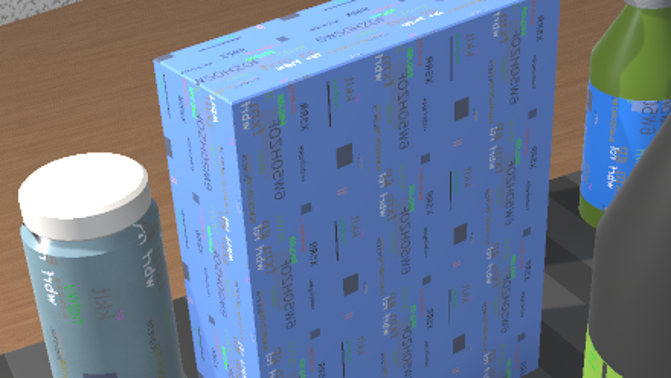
the jar at x=105, y=310 depth estimate (millimeters): 485
the surface at x=516, y=302 depth estimate (millimeters): 563
the bottle at x=632, y=86 depth estimate (millimeters): 659
